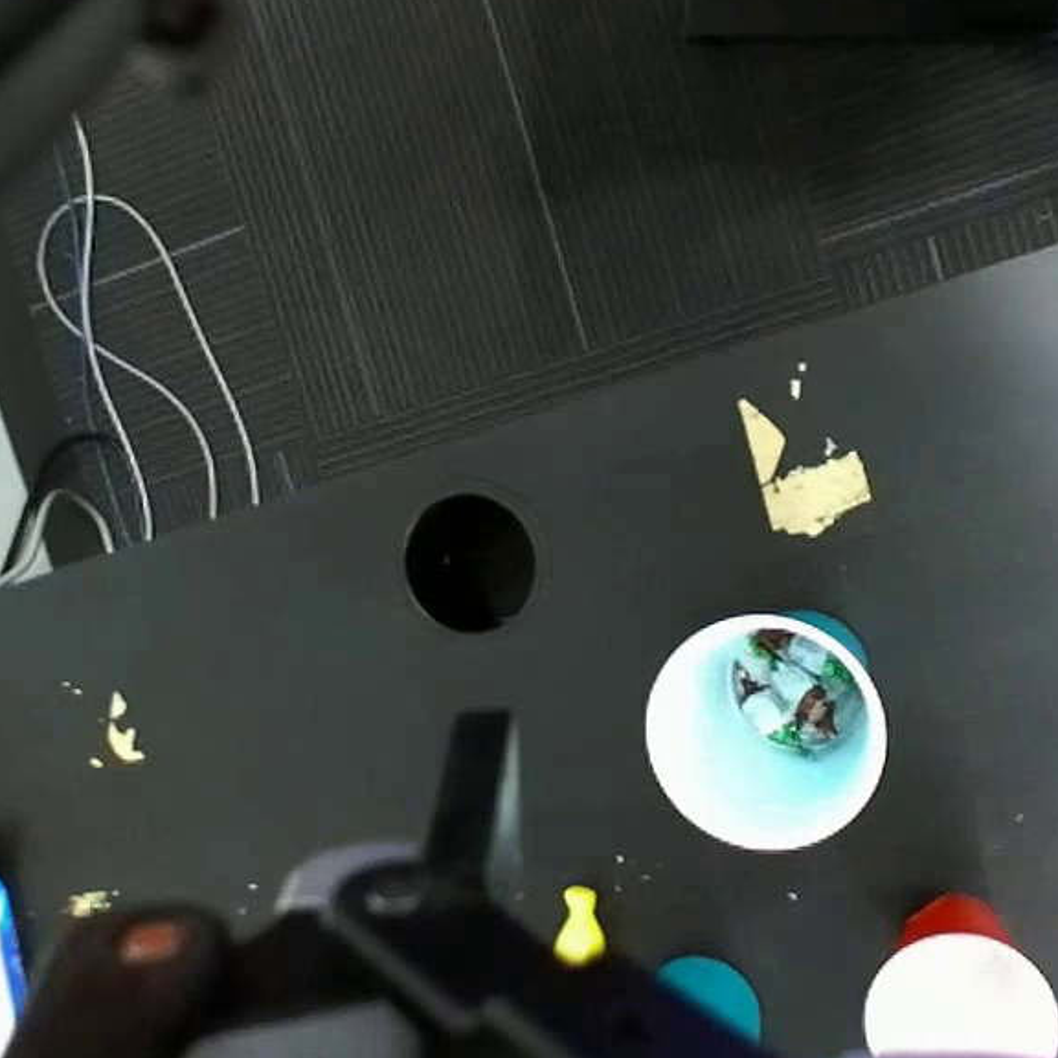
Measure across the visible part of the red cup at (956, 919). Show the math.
Physical size ≈ 4.1 cm
Edge pixels: (906, 924), (997, 916)
Size in pixels = sqrt((997 - 906)^2 + (924 - 916)^2) = 91 px
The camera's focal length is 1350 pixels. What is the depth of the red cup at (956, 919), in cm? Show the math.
Depth = focal length * physical size / size in pixels = 1350 * 4.1 / 91 = 60.8 cm
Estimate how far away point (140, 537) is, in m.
1.599
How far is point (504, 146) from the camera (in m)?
1.418
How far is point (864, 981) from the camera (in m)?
0.677
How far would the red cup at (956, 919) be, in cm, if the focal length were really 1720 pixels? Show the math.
Depth = focal length * physical size / size in pixels = 1720 * 4.1 / 91 = 77.5 cm
